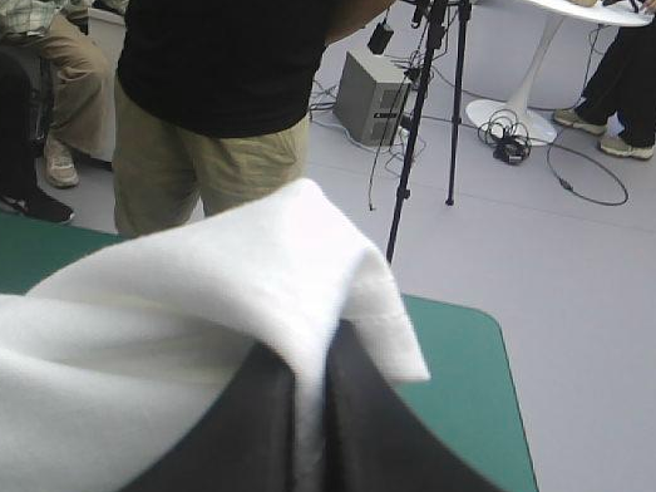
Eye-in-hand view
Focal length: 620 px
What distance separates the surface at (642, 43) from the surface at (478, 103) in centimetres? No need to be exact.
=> 71
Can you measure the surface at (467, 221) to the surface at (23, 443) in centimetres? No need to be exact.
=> 228
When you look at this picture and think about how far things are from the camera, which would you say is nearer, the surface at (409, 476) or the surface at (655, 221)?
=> surface at (409, 476)
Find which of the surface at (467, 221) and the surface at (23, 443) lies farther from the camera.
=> surface at (467, 221)
